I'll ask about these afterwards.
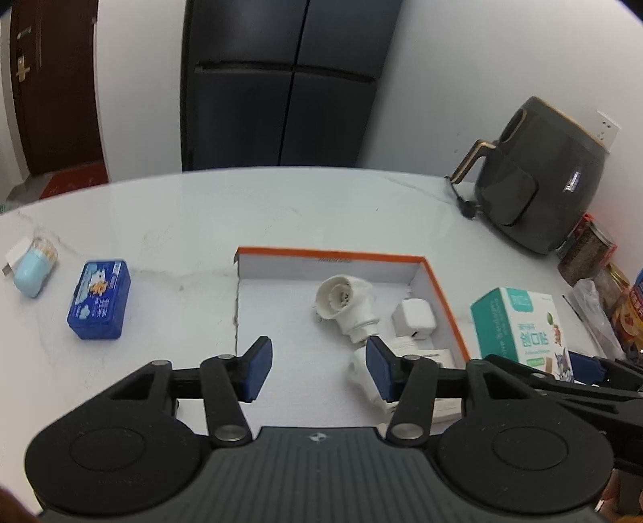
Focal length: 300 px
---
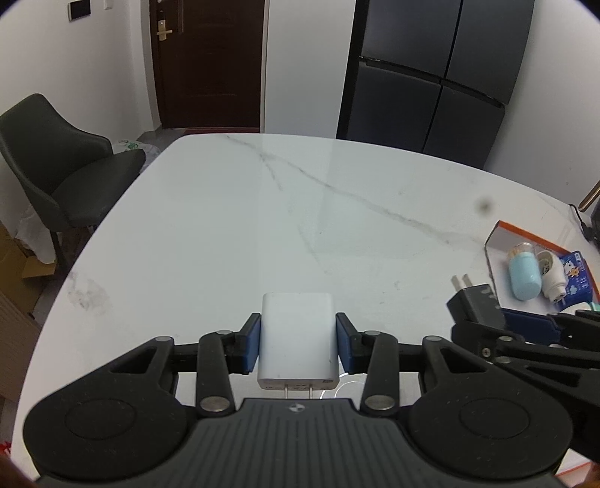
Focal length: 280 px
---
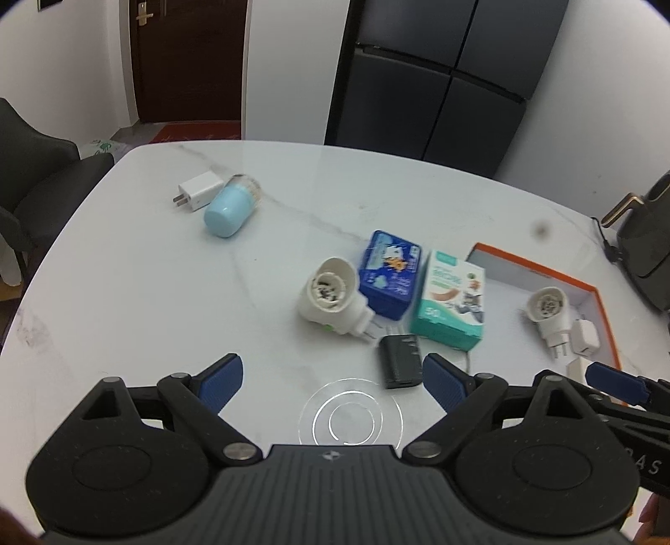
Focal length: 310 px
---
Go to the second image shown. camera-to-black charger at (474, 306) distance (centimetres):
14.8
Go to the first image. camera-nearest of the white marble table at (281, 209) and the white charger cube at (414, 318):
white charger cube
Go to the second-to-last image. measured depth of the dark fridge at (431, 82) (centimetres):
99.5
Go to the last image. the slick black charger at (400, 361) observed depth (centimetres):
26.6
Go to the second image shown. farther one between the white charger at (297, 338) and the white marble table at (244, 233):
white marble table
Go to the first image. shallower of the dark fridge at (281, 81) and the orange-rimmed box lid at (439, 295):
orange-rimmed box lid
